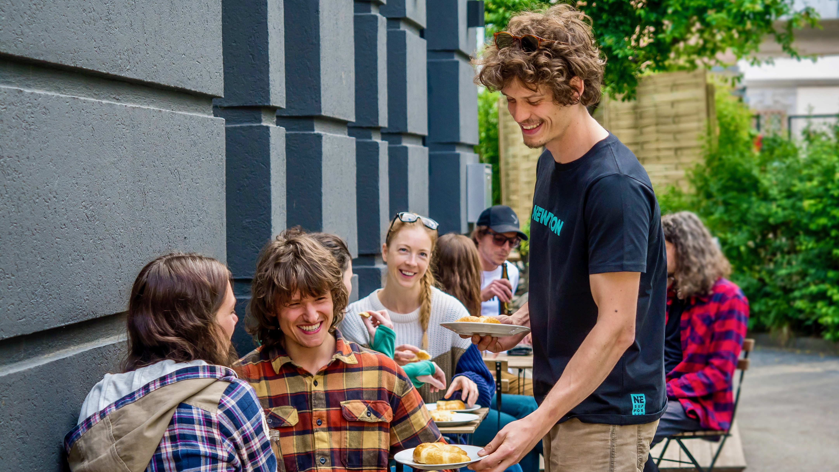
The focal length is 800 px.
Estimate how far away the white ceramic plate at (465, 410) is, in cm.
381.4
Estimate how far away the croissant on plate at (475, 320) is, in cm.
330.1
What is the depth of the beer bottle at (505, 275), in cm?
589.1
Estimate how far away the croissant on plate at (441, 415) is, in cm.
361.1
